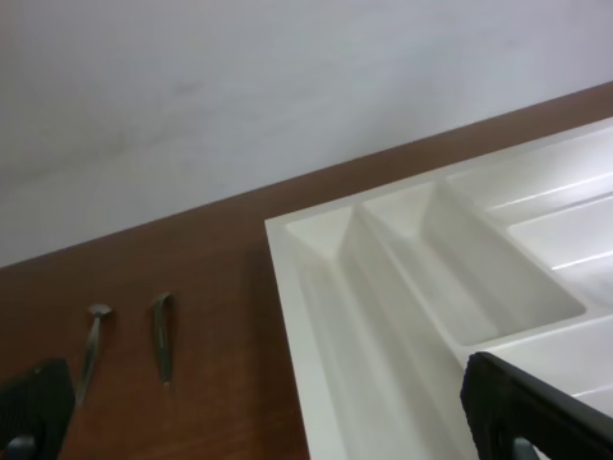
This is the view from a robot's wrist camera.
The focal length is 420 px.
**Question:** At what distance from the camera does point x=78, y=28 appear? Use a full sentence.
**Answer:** The distance between the lens and point x=78, y=28 is 501 millimeters.

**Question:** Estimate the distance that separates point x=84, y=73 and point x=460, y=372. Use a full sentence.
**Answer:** distance from point x=84, y=73 to point x=460, y=372 is roughly 554 millimeters

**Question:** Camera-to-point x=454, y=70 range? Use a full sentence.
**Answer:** Point x=454, y=70 sits 609 millimeters from the camera.

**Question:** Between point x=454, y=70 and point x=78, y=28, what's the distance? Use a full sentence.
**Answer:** Taking depth into account, point x=454, y=70 and point x=78, y=28 are 511 millimeters apart.

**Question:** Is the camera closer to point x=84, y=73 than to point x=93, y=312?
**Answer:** no

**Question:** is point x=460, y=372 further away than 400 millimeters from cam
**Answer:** no

